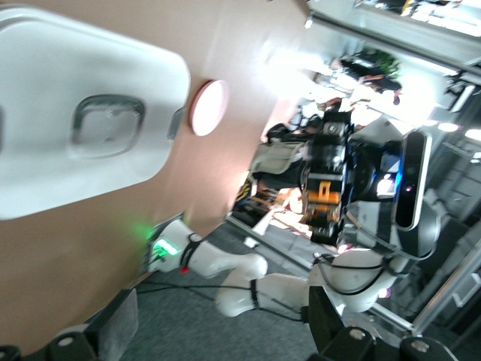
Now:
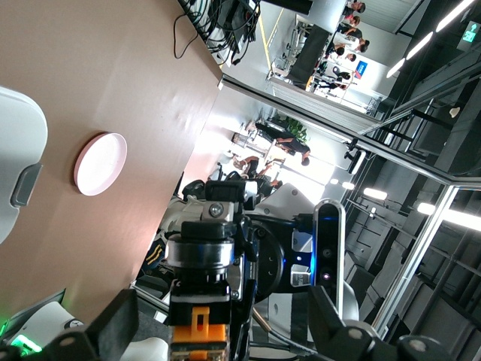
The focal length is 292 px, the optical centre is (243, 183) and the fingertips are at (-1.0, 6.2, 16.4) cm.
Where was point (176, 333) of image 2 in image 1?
[310, 195]
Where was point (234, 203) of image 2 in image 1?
[345, 125]
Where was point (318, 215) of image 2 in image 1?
[406, 141]
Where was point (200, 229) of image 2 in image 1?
[325, 137]
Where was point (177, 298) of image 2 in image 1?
[312, 175]
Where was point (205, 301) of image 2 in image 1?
[328, 179]
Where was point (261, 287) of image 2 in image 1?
[355, 192]
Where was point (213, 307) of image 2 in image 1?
[332, 183]
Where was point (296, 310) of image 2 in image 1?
[382, 222]
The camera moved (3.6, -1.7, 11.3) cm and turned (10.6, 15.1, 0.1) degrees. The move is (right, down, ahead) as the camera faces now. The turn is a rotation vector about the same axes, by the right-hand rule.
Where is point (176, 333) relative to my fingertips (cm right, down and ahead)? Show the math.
Same point in image 1: (310, 195)
Lens distortion: small
Corrected for the turn = (310, 195) rotated by (-10.6, -15.1, -0.1) degrees = (232, 249)
Shift in y = 249 - 333 = -84 px
Pixels from centre = 249 - 183 = 66 px
Depth = (focal length * move down - pixels from centre * move ahead) / shift = (292 * (-1.7) - 66 * 11.3) / (-84) = (-496.4 - 745.8) / (-84) = -1242.2 / (-84) = 14.8 cm
Right of the camera = (x - centre x) * depth / focal length = (176 - 243) * 14.8 / 292 = -3.4 cm
Down from the camera = (y - centre y) * depth / focal length = (333 - 183) * 14.8 / 292 = 7.6 cm
Offset = (right, down, depth) - fingertips = (-3.4, 7.6, 14.8) - (-1.0, 6.2, 16.4) = (-2.4, 1.4, -1.6) cm
Between the fingers? maybe
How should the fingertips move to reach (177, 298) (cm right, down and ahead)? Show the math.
Same point in image 1: (312, 175)
Lens distortion: small
Corrected for the turn = (312, 175) rotated by (-10.6, -15.1, -0.1) degrees = (234, 229)
Shift in y = 229 - 298 = -69 px
Pixels from centre = 229 - 183 = 46 px
Depth = (focal length * move down - pixels from centre * move ahead) / shift = (292 * (-1.7) - 46 * 11.3) / (-69) = (-496.4 - 519.8) / (-69) = -1016.2 / (-69) = 14.7 cm
Right of the camera = (x - centre x) * depth / focal length = (177 - 243) * 14.7 / 292 = -3.3 cm
Down from the camera = (y - centre y) * depth / focal length = (298 - 183) * 14.7 / 292 = 5.8 cm
Offset = (right, down, depth) - fingertips = (-3.3, 5.8, 14.7) - (-1.0, 6.2, 16.4) = (-2.3, -0.4, -1.7) cm
Between the fingers? maybe
